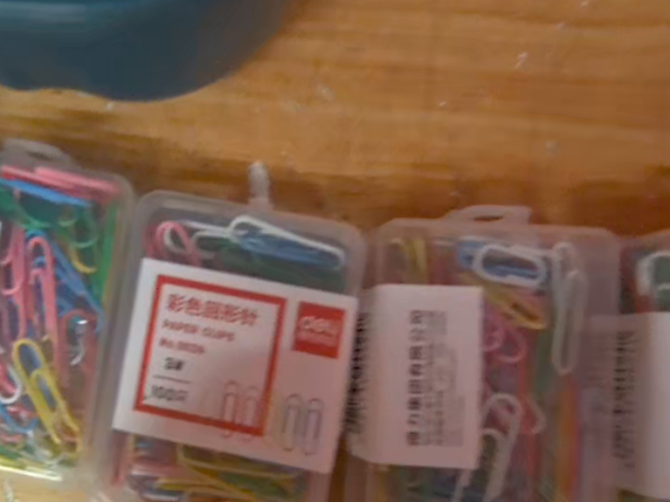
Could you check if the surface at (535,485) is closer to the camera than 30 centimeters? yep
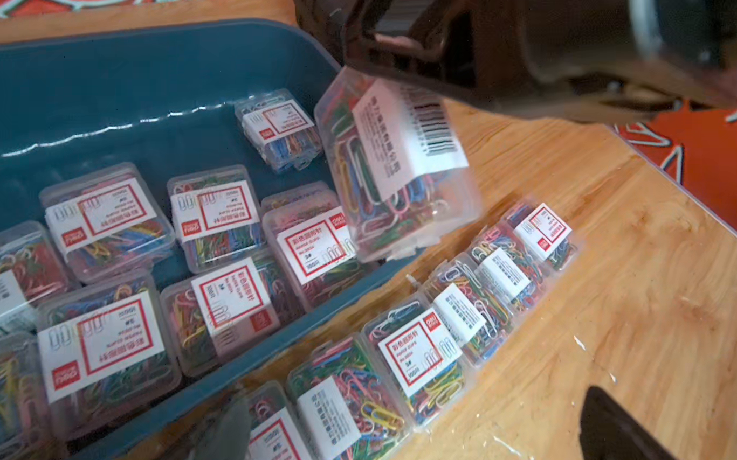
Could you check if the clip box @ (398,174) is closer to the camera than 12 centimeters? nope
